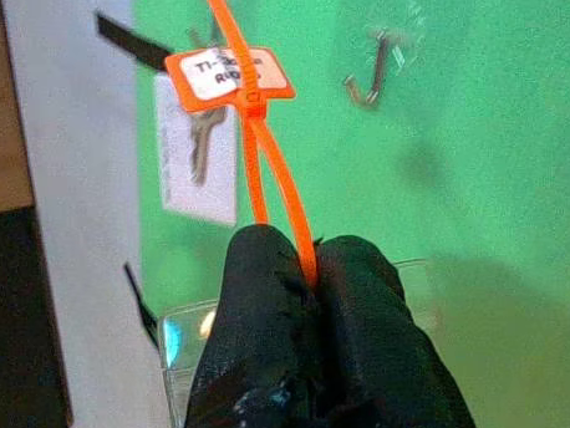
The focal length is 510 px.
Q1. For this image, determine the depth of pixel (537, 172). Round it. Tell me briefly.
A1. 18 cm, roughly.

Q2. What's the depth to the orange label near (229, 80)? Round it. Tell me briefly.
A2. I'd say 13 cm.

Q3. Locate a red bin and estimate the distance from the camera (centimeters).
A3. I'd need a view that shows the red bin, and this one doesn't.

